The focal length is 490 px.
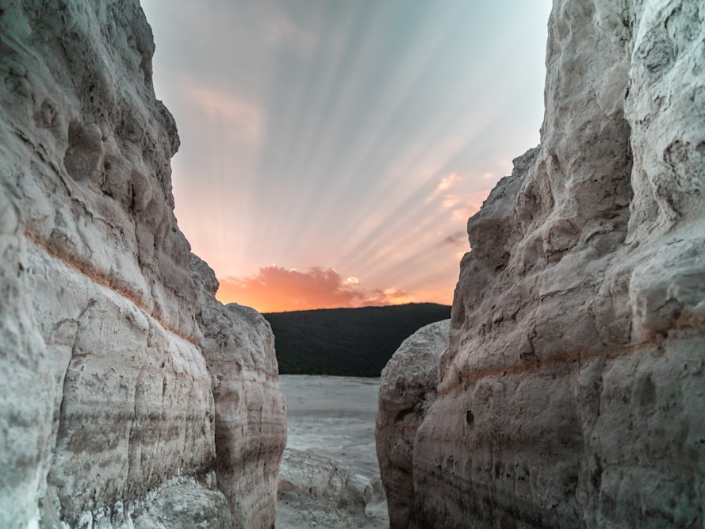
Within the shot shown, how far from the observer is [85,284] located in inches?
117

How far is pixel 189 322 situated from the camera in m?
5.58

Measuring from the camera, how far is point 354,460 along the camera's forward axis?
19.7 meters

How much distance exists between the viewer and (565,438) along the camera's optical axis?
11.8ft

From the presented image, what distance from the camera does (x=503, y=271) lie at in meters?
5.98

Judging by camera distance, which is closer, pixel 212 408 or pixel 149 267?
pixel 149 267

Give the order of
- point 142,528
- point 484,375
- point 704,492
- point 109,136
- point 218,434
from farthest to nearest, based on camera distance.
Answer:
point 218,434 > point 484,375 > point 109,136 > point 142,528 > point 704,492

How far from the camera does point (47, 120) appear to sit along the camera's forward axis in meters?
2.99

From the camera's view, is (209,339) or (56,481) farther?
(209,339)

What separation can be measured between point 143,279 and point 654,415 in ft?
12.5

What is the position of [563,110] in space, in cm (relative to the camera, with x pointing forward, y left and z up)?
(450, -194, 142)

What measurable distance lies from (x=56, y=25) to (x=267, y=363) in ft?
21.5

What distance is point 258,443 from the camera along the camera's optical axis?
7.64 m

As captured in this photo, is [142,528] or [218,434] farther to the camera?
[218,434]

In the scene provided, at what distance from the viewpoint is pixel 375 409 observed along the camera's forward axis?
29110mm

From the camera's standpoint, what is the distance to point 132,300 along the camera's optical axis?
149 inches

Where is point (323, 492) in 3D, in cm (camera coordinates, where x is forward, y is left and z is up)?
(1294, 78, -605)

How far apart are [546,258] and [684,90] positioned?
194 cm

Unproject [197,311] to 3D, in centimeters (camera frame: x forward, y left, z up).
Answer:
(619, 197, -59)

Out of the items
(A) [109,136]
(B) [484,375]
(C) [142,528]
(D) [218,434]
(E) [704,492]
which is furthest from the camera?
(D) [218,434]

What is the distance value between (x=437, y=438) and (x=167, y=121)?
17.2ft

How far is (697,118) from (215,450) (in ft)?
18.6

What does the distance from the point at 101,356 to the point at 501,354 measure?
11.4ft
